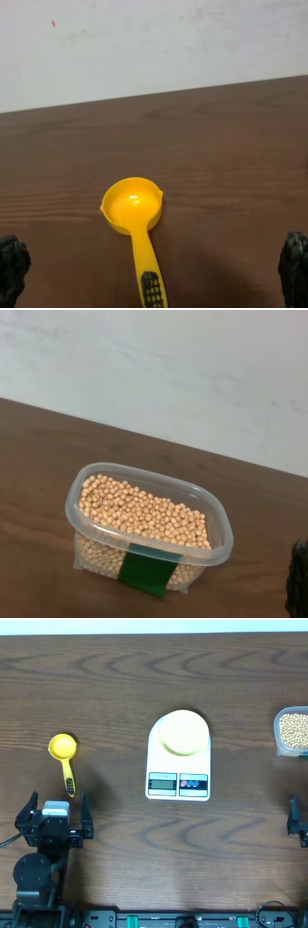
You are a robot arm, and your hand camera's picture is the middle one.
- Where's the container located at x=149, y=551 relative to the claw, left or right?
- Right.
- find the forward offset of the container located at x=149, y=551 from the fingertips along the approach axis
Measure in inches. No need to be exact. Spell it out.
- Five inches.
